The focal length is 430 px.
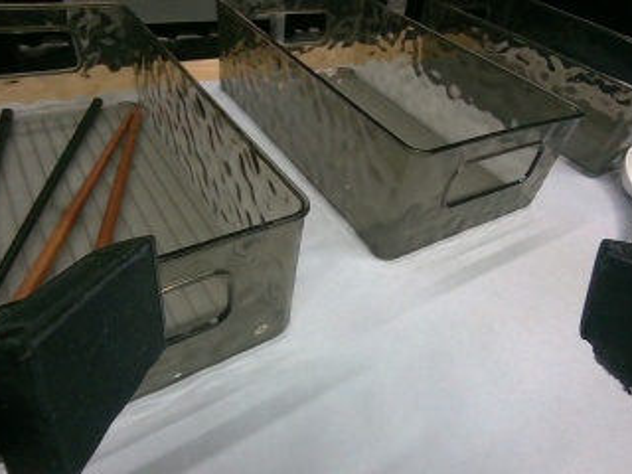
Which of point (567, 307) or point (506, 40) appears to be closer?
point (567, 307)

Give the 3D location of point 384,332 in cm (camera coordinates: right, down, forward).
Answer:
(3.5, 4.9, 21.9)

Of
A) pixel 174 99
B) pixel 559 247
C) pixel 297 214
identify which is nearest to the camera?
pixel 297 214

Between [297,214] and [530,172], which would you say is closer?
[297,214]

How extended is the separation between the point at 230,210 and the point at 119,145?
0.124 m

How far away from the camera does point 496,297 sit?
247mm

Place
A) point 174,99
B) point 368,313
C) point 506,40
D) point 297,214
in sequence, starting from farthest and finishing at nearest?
point 506,40, point 174,99, point 368,313, point 297,214

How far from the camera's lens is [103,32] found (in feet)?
1.032

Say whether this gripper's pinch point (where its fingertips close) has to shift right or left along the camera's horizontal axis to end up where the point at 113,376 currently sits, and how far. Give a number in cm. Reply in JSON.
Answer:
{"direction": "left", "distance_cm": 4.7}

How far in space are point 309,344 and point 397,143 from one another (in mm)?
108

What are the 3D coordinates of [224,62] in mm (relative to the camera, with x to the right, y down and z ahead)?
(-80, -153, 378)

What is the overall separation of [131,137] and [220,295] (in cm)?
15.6

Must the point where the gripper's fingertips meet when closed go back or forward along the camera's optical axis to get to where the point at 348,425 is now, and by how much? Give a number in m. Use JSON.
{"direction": "forward", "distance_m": 0.069}

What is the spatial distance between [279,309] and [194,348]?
4.0 centimetres

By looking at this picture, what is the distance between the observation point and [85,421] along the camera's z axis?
0.210ft

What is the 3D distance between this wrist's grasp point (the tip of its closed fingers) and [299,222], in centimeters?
5.4

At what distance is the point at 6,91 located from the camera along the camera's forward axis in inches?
12.24

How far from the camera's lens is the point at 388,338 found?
21.8 centimetres

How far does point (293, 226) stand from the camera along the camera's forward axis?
0.161 meters

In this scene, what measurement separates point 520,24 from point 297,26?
301 millimetres

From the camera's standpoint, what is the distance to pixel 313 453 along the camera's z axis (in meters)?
0.173

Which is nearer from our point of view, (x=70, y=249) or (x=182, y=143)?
(x=70, y=249)

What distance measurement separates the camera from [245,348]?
0.657ft

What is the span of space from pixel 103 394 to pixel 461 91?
35.2 centimetres

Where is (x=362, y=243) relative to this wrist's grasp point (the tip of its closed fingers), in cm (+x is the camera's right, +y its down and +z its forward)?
(1.5, -0.3, 15.5)

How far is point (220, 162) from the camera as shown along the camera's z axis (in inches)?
9.20

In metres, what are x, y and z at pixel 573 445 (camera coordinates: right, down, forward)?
(0.116, 0.094, 0.187)
